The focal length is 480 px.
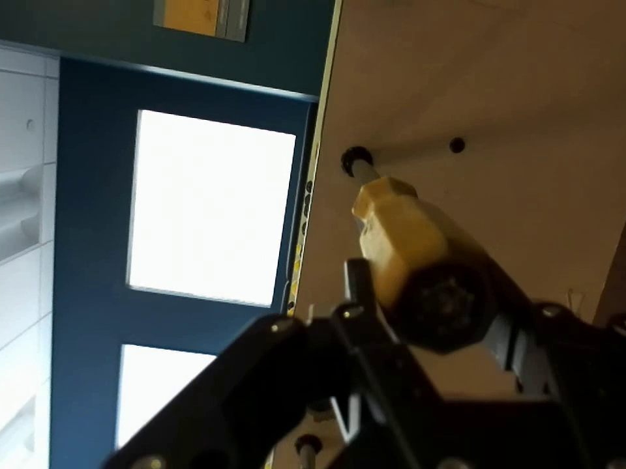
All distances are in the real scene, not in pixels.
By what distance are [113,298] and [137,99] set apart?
4.518ft

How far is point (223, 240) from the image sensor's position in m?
3.242

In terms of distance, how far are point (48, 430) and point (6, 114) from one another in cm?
239.5

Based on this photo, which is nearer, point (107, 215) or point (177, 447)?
point (177, 447)

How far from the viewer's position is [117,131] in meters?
3.107

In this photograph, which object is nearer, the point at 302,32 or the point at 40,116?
the point at 302,32

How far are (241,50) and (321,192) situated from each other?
1.832 m

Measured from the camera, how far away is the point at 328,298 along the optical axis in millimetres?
448

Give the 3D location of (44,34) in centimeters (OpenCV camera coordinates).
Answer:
(-115.4, -86.0, 211.0)

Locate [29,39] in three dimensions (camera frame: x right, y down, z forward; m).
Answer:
(-1.223, -0.843, 2.121)

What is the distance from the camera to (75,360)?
11.742ft

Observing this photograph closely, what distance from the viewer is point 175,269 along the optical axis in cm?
332.0

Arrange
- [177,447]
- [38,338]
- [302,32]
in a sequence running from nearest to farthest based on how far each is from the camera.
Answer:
1. [177,447]
2. [302,32]
3. [38,338]

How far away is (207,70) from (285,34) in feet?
1.224

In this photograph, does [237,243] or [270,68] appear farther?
[237,243]

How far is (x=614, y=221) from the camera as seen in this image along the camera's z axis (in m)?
0.427

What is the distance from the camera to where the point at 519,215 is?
420 millimetres

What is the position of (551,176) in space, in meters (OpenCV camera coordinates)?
(0.209, -0.051, 0.410)

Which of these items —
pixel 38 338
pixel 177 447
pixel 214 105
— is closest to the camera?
pixel 177 447

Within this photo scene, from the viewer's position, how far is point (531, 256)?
16.99 inches

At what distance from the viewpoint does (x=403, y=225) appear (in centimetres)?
16.4

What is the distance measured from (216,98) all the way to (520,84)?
2783mm

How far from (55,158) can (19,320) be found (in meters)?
1.108
